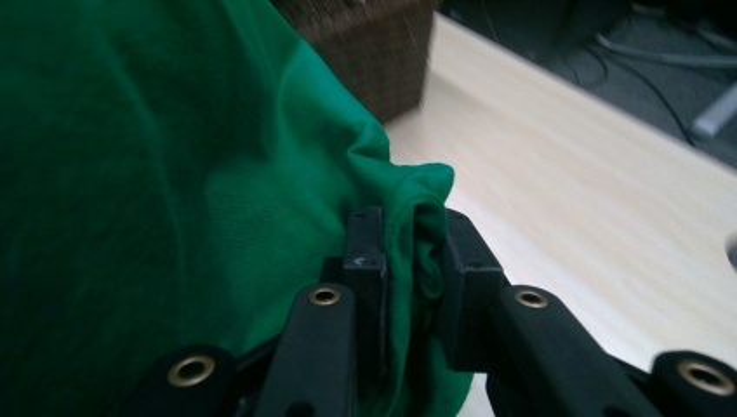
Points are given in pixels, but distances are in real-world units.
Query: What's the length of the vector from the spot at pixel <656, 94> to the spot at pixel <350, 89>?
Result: Close to 173.4 centimetres.
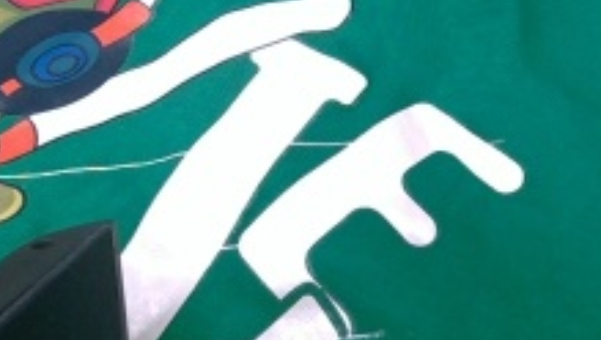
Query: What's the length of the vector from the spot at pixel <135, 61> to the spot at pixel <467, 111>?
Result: Close to 6.8 centimetres.
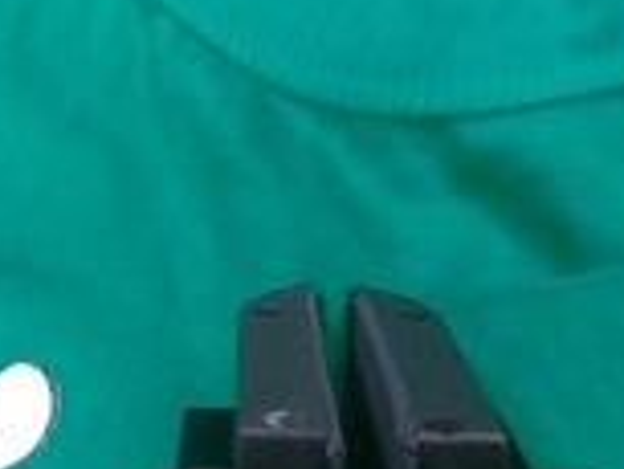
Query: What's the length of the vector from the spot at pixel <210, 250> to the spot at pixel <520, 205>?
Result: Close to 4.2 centimetres.
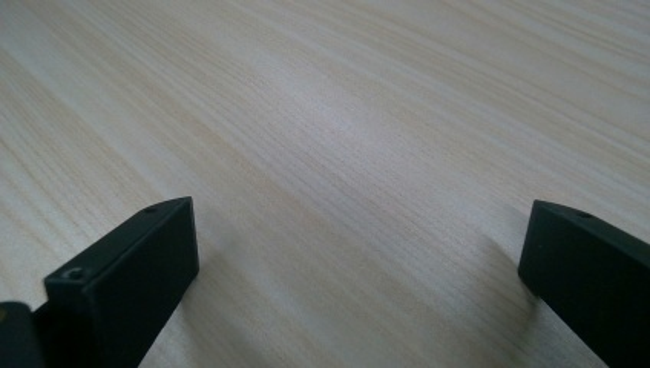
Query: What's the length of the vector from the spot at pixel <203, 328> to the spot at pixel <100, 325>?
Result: Close to 3.9 centimetres.
